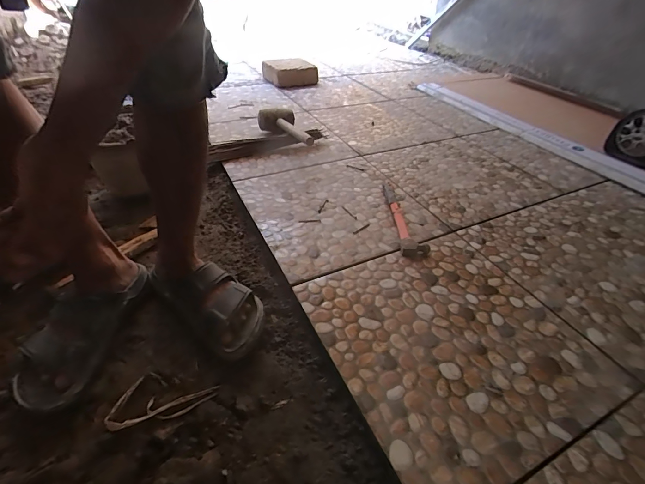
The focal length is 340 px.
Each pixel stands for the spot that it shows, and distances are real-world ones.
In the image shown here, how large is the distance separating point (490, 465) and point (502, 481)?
0.019 meters

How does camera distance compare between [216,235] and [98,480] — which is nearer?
[98,480]

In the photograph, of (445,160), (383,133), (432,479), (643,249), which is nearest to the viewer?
(432,479)

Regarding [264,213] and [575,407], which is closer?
[575,407]

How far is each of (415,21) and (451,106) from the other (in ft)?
4.692

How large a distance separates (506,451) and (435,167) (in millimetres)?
734

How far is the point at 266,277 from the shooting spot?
0.685 metres

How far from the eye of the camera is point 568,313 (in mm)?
607

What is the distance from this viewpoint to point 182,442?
47.7 centimetres

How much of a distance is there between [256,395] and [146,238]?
16.37 inches

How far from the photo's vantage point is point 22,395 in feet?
1.562

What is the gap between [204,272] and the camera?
585mm

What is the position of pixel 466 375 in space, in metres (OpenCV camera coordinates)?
(0.217, 0.200, 0.514)

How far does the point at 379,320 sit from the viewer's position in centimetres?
58.3

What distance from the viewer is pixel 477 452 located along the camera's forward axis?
0.436 meters

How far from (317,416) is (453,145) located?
36.67 inches

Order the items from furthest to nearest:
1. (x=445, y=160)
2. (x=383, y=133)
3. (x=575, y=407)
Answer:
(x=383, y=133) → (x=445, y=160) → (x=575, y=407)

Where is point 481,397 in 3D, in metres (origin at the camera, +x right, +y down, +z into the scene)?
(0.226, 0.222, 0.488)

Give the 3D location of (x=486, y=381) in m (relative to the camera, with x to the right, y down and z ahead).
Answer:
(0.245, 0.208, 0.511)

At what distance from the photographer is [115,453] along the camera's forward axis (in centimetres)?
45.6

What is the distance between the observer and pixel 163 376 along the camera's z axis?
0.519 m

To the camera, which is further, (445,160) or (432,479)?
(445,160)

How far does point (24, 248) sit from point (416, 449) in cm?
48.9
